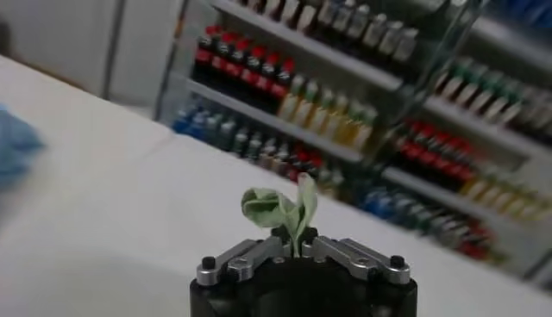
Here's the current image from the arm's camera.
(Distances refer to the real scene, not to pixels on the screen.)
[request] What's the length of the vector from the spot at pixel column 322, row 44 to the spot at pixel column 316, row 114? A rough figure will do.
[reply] 0.3 meters
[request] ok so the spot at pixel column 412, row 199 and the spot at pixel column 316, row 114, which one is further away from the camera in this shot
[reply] the spot at pixel column 412, row 199
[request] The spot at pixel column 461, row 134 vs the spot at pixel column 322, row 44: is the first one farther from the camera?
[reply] yes
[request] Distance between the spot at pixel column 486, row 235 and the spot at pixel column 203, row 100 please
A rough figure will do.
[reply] 1.6 meters
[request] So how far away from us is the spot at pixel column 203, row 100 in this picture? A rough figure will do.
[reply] 1.5 meters
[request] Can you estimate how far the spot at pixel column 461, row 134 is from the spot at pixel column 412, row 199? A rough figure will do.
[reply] 0.5 meters
